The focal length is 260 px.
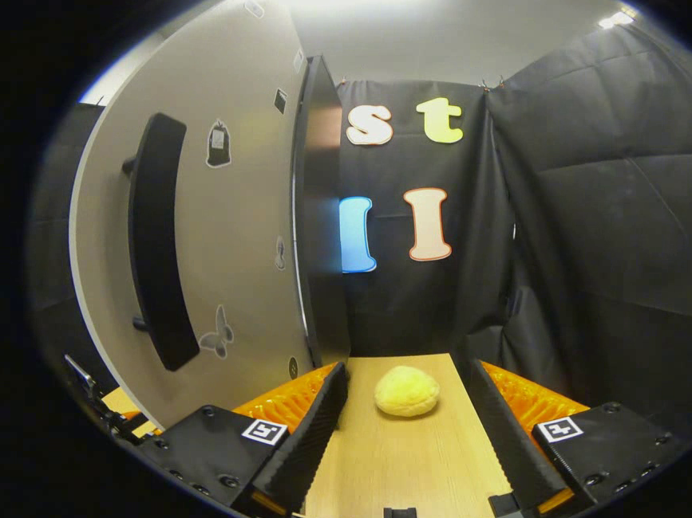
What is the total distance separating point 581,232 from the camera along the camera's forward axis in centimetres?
38.3

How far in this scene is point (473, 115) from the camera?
736 millimetres

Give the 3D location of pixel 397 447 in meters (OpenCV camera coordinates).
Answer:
(0.066, 0.396, 0.345)

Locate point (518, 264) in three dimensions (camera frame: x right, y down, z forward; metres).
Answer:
(0.531, 0.019, 0.665)

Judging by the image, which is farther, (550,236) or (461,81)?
(461,81)

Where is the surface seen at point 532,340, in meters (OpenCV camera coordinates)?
(0.528, 0.281, 0.564)

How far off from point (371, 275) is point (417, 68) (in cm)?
100.6

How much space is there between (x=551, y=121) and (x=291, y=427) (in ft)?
2.67

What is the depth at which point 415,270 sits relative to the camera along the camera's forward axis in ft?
2.59

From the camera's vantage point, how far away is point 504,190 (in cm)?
68.7

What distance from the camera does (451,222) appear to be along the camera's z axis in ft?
2.51

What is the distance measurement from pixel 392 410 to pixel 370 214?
627 mm

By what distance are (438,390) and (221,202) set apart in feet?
1.74

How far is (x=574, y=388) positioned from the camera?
376 millimetres

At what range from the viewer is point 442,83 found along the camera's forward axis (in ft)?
2.49

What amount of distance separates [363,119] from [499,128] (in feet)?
1.60

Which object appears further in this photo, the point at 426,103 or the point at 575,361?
the point at 426,103

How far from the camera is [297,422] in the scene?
0.09 m

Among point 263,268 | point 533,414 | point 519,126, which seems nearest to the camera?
point 533,414

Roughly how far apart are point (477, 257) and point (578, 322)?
403mm

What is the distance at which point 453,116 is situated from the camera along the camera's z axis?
755 mm

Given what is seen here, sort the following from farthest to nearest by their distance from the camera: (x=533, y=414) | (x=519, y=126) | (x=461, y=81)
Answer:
(x=461, y=81)
(x=519, y=126)
(x=533, y=414)

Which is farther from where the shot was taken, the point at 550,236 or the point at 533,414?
the point at 550,236
